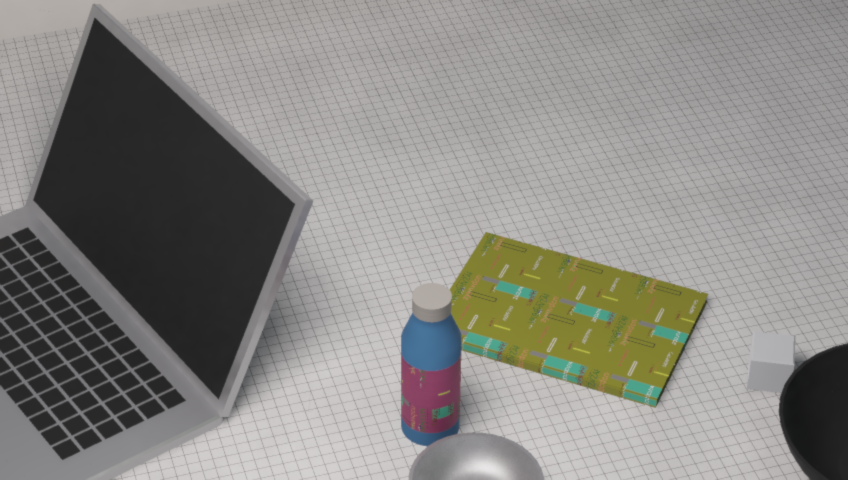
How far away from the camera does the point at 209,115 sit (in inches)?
66.85

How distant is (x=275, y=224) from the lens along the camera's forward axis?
1639 mm

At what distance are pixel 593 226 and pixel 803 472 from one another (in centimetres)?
35.8

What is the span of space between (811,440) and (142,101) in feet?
1.984

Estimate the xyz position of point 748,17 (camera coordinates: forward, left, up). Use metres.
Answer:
(2.138, -0.324, 0.222)

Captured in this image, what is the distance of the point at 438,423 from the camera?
1.667 meters

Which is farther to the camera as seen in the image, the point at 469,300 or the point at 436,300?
the point at 469,300

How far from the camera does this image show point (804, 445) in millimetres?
1657

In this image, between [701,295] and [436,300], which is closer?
[436,300]

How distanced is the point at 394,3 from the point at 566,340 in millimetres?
525

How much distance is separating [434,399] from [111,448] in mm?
254

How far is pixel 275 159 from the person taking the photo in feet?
6.426

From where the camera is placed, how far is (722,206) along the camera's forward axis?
1.911 m

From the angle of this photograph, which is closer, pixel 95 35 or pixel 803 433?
pixel 803 433

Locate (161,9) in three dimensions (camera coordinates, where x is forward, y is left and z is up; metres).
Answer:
(2.133, 0.261, 0.229)

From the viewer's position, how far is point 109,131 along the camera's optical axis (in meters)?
1.795

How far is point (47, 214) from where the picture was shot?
1.863 m

